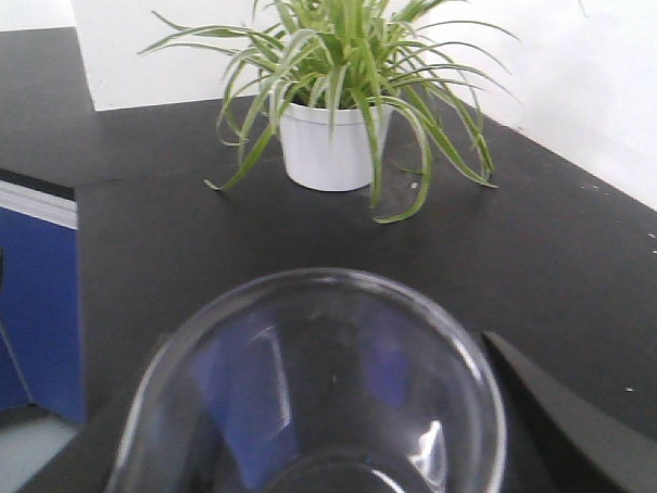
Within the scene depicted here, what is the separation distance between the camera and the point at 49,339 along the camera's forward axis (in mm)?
1007

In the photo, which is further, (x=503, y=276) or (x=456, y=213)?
(x=456, y=213)

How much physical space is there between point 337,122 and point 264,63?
0.116 m

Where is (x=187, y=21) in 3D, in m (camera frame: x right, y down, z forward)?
(-0.254, -0.406, 0.962)

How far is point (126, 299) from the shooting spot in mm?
591

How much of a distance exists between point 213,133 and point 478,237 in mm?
509

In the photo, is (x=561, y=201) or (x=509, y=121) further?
(x=509, y=121)

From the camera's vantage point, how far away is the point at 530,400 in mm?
96

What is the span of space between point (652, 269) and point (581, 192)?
19.9 cm

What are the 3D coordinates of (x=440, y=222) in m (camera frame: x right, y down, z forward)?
(0.157, -0.034, 0.754)

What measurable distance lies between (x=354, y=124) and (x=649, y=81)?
1.298ft

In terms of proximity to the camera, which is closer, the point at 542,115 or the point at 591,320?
the point at 591,320

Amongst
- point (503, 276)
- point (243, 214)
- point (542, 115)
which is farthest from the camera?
point (542, 115)

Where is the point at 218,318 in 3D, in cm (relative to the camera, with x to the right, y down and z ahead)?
(-2.4, 1.6, 11.9)

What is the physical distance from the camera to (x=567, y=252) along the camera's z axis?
2.300ft

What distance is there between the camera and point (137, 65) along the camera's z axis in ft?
3.221

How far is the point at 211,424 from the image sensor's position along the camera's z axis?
113mm

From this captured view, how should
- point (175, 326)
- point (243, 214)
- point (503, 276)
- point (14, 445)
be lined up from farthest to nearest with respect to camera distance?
1. point (14, 445)
2. point (243, 214)
3. point (503, 276)
4. point (175, 326)

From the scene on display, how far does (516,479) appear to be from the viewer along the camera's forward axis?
0.088m

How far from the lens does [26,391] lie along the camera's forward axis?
46.14 inches

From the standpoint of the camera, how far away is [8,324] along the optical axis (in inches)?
40.50

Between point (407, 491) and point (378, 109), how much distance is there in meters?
0.582

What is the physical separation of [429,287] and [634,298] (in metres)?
0.233
